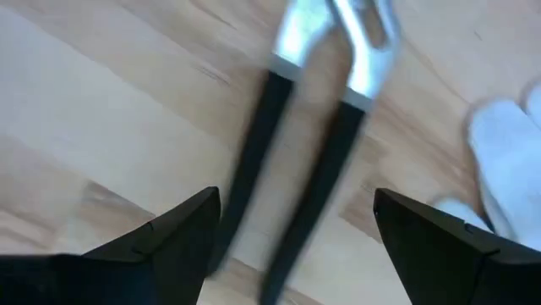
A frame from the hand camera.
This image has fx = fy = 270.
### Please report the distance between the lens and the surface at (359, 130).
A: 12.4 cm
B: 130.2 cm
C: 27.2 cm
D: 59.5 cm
A

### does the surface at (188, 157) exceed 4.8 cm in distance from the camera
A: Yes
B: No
A

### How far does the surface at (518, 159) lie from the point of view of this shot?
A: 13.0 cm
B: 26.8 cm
A

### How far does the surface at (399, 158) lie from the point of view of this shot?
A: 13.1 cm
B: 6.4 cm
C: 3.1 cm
A

